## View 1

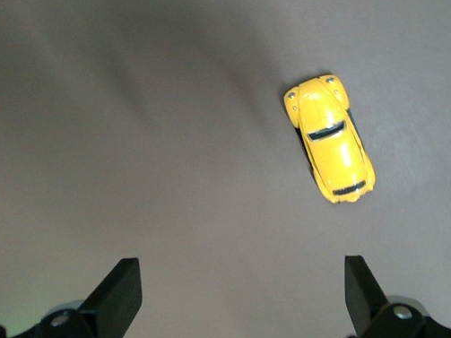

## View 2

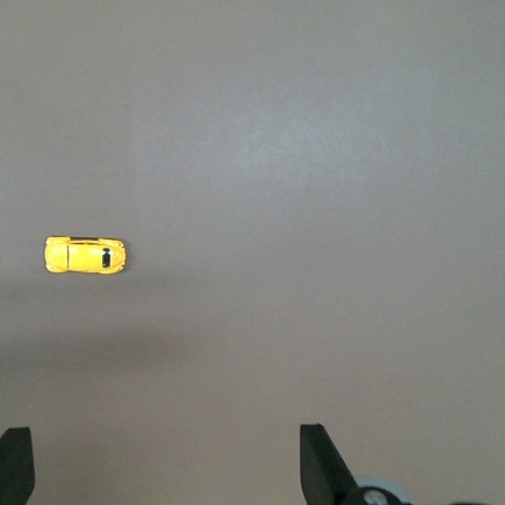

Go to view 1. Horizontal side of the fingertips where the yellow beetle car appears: right
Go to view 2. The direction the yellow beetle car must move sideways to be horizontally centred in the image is right.
